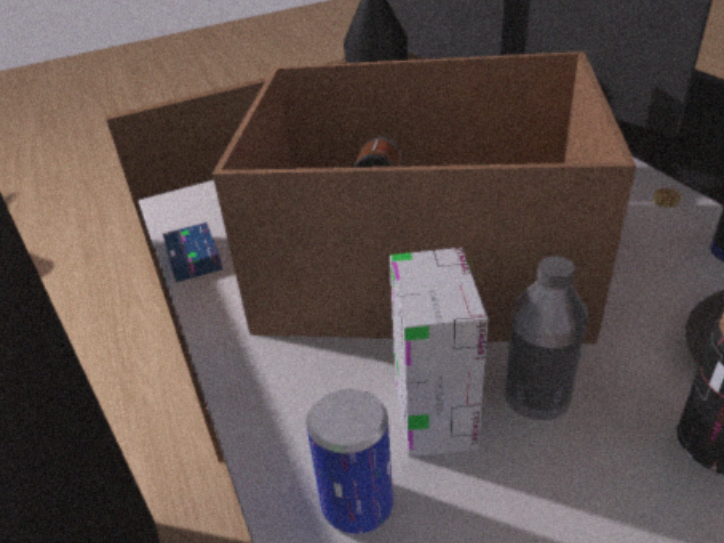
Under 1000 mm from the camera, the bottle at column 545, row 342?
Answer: Yes
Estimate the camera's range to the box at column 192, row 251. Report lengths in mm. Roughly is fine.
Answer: 887
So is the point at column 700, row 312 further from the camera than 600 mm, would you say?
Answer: Yes
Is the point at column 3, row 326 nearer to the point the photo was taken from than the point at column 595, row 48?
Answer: Yes
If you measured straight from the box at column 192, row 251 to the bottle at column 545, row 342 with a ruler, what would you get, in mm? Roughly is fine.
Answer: 506
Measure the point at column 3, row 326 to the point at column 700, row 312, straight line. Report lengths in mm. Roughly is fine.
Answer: 804
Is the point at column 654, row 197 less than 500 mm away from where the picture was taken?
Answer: No
